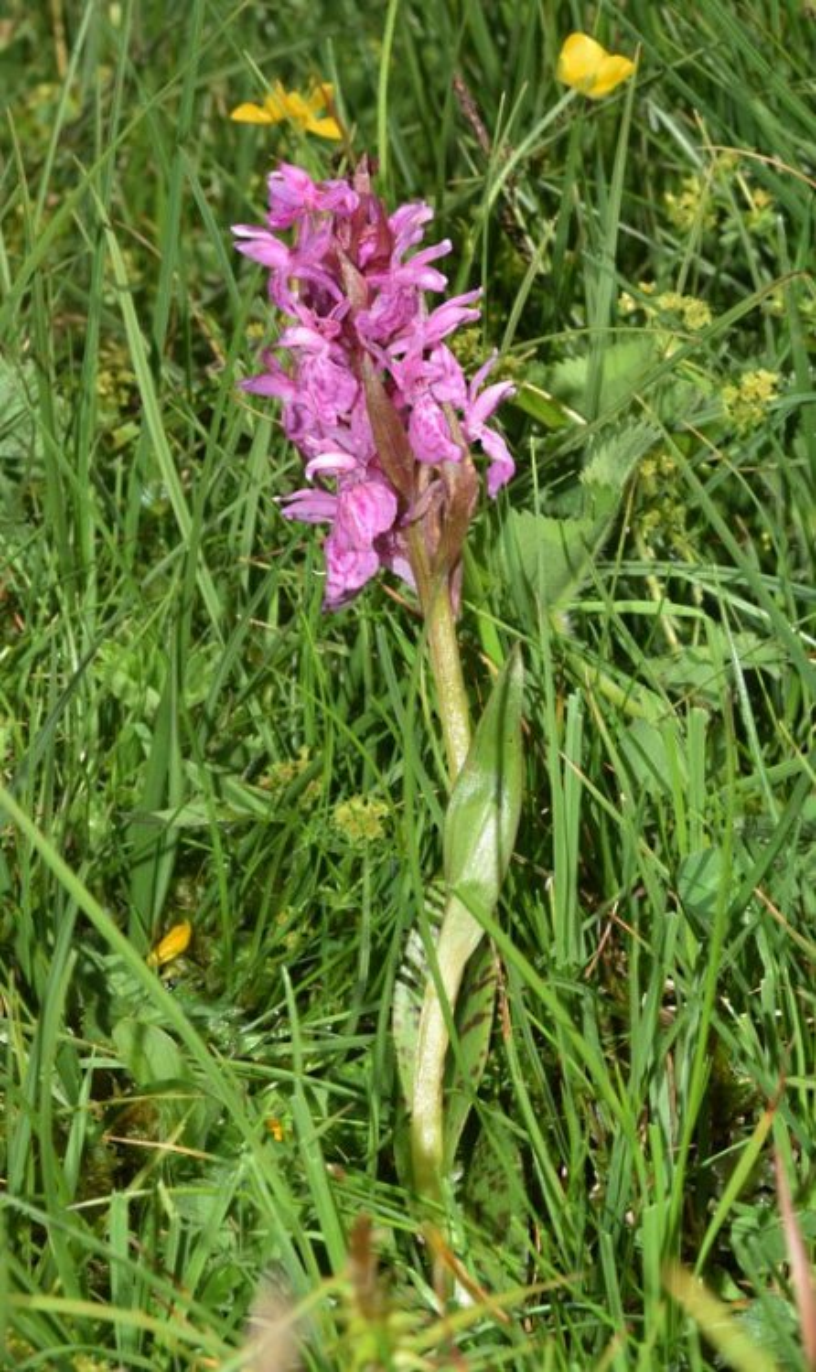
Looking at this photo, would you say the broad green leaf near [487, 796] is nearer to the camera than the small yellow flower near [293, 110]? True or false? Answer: True.
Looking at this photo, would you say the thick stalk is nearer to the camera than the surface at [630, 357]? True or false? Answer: True.
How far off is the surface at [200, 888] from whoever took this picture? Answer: 0.454 m.
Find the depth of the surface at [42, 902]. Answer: 0.418 m.
